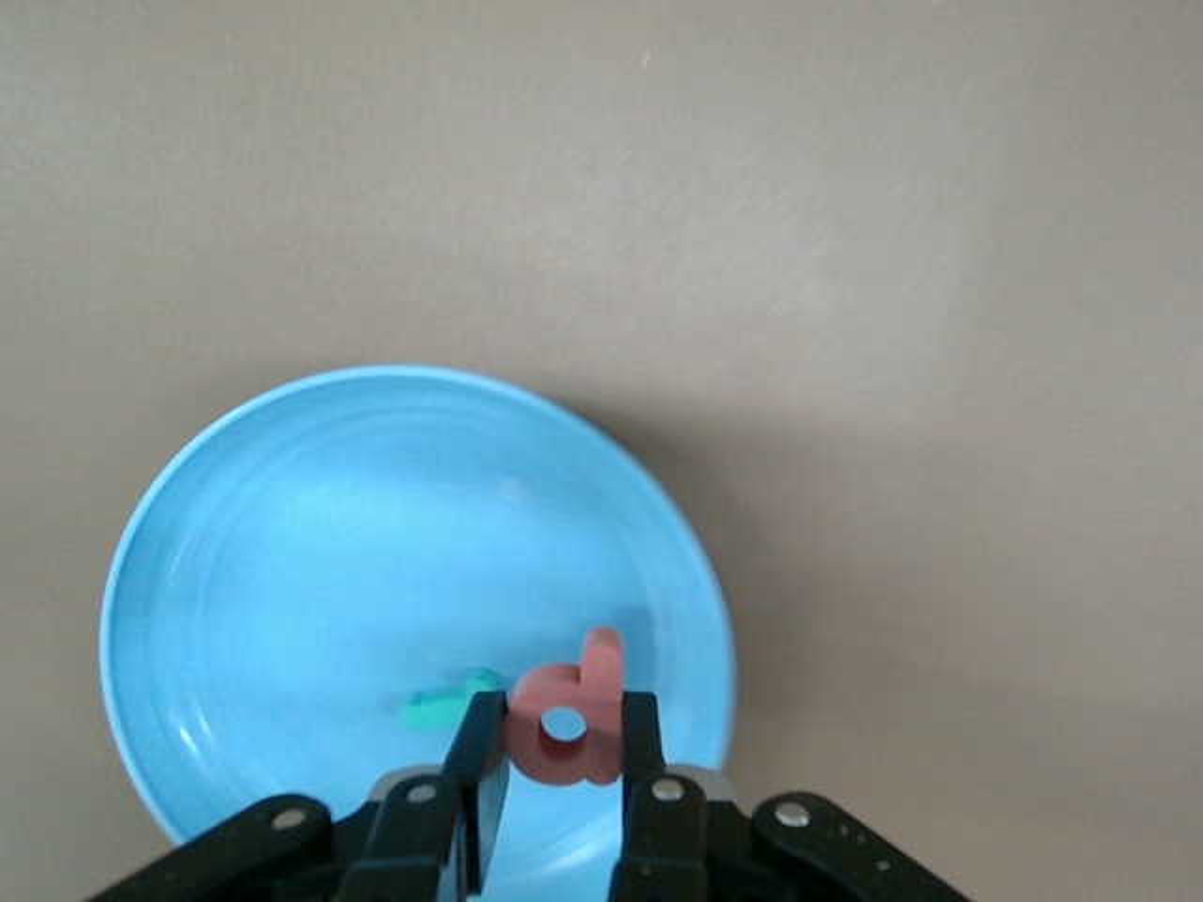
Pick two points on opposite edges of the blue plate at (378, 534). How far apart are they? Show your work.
Physical span ≈ 18.8 cm
Edge pixels: (102, 628), (698, 544)
Span in the image = √((698 - 102)² + (628 - 544)²) = 602 px
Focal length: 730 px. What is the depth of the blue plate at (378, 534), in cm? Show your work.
Distance = focal length · physical span / span in the image = 730 · 18.8 / 602 = 22.8 cm
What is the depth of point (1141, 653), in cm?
24.2
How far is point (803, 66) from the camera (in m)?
0.22
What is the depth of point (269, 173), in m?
0.23
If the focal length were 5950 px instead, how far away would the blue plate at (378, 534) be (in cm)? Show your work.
Distance = focal length · physical span / span in the image = 5950 · 18.8 / 602 = 185.8 cm
